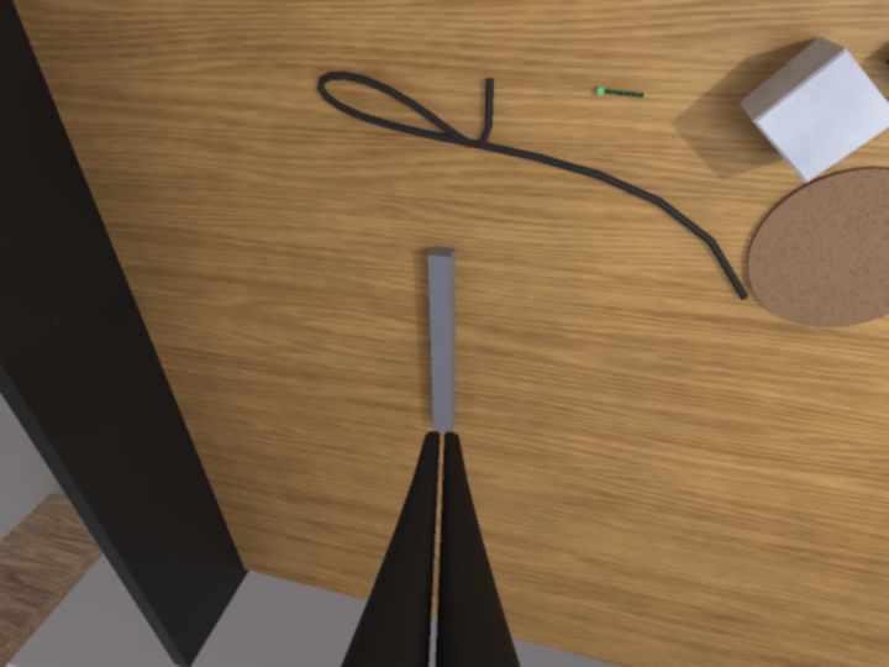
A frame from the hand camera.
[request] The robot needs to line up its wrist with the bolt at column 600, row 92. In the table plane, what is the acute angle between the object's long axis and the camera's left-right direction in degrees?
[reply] 3
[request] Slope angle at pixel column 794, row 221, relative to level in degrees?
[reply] 0
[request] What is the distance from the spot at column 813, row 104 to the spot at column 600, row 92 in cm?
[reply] 9.8
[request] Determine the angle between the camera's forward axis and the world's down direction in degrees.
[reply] 38
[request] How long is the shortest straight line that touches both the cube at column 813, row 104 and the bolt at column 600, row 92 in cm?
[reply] 4.7
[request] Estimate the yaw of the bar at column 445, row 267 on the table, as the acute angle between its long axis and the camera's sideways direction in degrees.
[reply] 89
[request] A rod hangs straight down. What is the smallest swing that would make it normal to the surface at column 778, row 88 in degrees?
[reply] 90
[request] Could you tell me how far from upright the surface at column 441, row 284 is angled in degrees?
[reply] 90
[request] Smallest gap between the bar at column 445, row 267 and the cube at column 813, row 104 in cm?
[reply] 18.1
